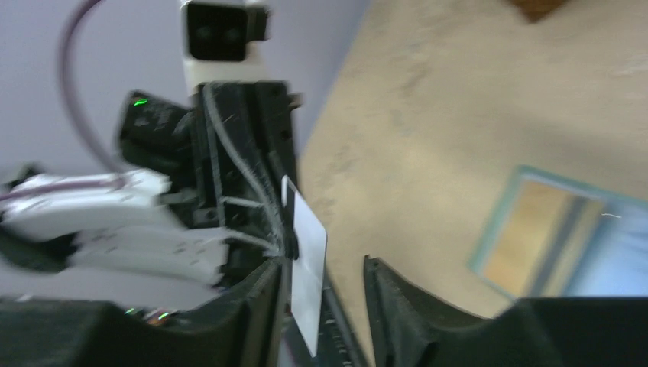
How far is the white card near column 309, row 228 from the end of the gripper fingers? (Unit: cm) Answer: 2.2 centimeters
